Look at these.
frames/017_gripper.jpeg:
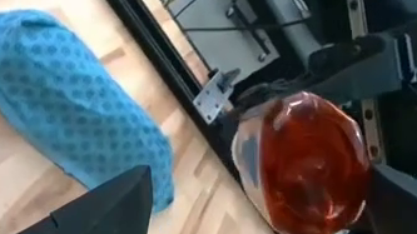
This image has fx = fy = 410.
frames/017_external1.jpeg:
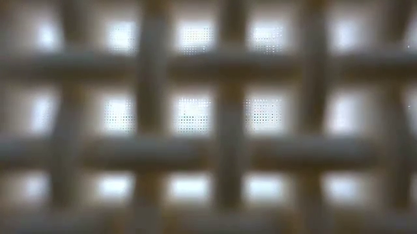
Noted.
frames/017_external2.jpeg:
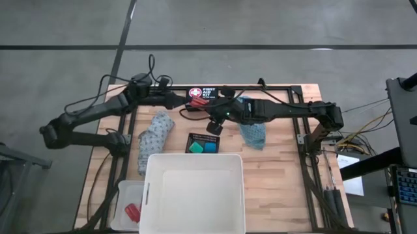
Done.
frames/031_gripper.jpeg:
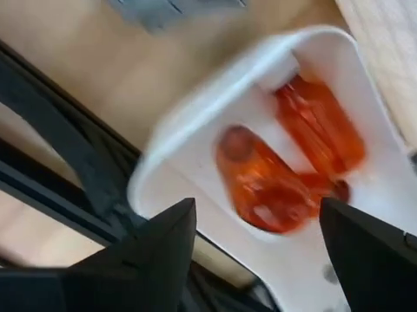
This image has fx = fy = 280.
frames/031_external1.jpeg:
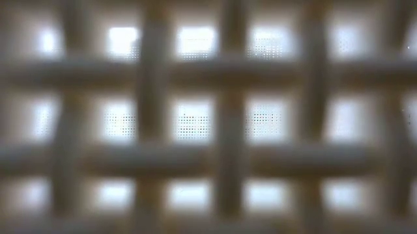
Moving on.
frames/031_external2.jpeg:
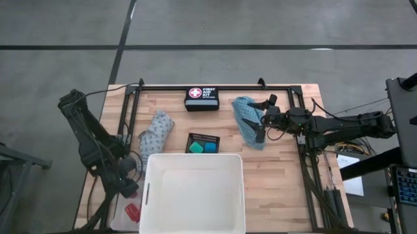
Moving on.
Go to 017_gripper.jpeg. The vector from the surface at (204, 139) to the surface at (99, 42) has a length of 9.5 in.
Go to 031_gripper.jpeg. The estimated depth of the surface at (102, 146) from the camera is 7.2 in.
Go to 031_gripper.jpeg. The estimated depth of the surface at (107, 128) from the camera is 8.1 in.
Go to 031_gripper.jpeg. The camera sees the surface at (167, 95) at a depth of 8.3 in.
